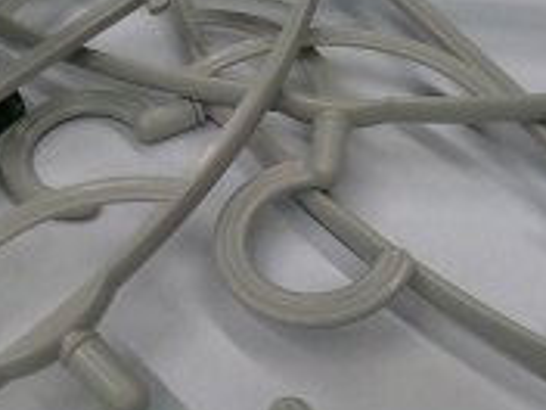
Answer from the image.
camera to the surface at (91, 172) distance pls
It's roughly 0.260 m from the lens.
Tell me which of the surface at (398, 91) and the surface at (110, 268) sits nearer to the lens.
Pretty sure it's the surface at (110, 268).
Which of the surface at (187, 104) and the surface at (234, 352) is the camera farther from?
The more distant is the surface at (187, 104).
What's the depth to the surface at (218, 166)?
0.242 m.
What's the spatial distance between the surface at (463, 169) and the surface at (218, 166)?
About 0.097 m.
